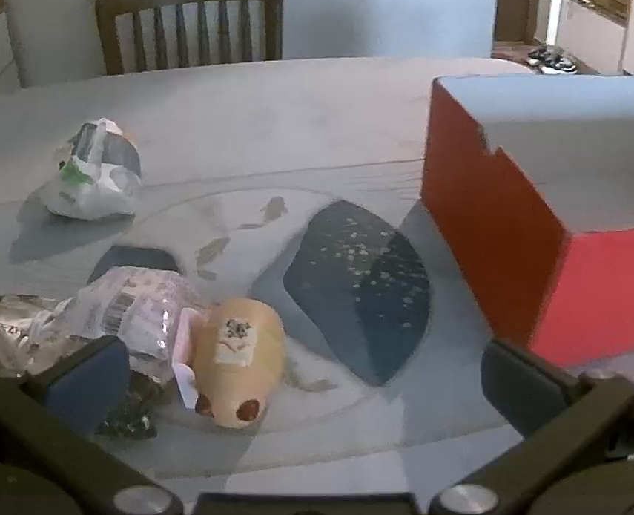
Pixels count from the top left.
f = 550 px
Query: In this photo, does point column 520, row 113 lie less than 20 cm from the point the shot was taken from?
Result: no
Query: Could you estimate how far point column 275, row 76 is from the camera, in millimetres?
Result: roughly 686 mm
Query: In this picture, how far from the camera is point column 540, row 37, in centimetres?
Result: roughly 297.9 cm
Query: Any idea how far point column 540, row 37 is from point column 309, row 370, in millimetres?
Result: roughly 3291 mm
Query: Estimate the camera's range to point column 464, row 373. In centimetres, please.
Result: roughly 32.3 cm
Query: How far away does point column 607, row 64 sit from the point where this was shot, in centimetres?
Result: roughly 250.8 cm
